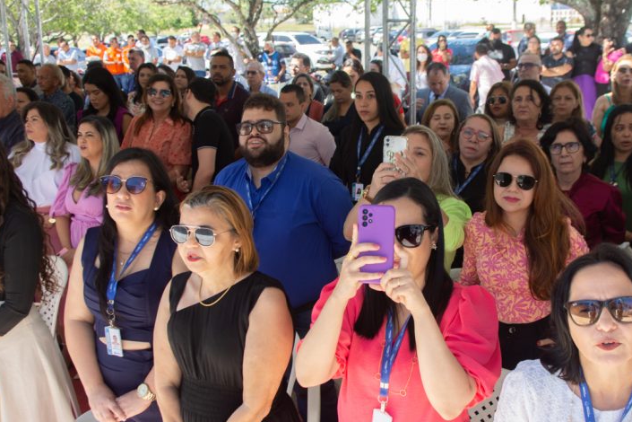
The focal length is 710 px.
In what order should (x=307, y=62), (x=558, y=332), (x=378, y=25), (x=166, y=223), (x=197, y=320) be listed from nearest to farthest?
(x=558, y=332) < (x=197, y=320) < (x=166, y=223) < (x=307, y=62) < (x=378, y=25)

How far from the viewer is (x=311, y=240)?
314 cm

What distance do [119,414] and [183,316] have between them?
0.59 meters

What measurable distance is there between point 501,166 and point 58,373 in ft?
6.46

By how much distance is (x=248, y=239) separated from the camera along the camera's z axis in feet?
7.36

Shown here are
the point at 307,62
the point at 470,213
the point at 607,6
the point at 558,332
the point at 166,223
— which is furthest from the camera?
the point at 607,6

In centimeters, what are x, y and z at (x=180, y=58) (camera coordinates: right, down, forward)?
(-366, -412, 1973)

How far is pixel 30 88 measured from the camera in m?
7.95

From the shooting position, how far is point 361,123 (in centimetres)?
475

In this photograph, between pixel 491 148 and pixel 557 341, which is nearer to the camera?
pixel 557 341

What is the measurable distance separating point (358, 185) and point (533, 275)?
1472 millimetres

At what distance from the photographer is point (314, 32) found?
112 feet

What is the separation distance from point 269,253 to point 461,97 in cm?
483

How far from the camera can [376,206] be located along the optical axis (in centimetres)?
171

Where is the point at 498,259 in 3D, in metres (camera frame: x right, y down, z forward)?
(0.72, 0.19, 2.77)

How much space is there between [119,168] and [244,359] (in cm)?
97

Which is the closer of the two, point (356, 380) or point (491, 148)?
point (356, 380)

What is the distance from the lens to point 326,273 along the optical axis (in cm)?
316

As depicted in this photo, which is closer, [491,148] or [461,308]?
[461,308]

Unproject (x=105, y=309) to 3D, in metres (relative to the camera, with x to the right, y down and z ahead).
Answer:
(-0.75, 0.35, 2.56)

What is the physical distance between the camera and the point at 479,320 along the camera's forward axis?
1.85 metres

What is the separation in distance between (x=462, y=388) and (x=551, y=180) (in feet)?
4.34

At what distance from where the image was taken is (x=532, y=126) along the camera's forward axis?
4788mm
